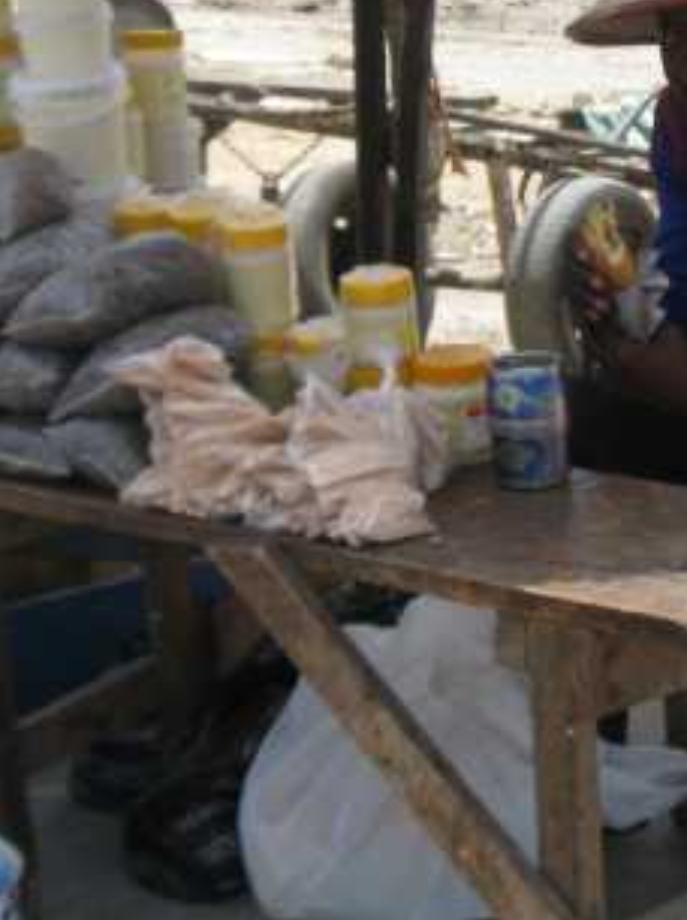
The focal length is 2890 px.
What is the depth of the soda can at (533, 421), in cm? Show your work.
Edges: (522, 353), (534, 491)
True size ≈ 17.7 cm
Apparent size = √((534 - 522)² + (491 - 353)²) = 139 px
Depth = focal length · true size / apparent size = 2890 · 17.7 / 139 = 368.0 cm
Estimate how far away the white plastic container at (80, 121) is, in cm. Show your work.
Edges: (112, 63), (112, 193)
True size ≈ 19.2 cm
Apparent size = 193 - 63 = 130 px
Depth = focal length · true size / apparent size = 2890 · 19.2 / 130 = 426.8 cm
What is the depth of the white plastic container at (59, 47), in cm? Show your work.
Edges: (19, 42), (111, 42)
True size ≈ 13.5 cm
Apparent size = 111 - 19 = 92 px
Depth = focal length · true size / apparent size = 2890 · 13.5 / 92 = 424.1 cm
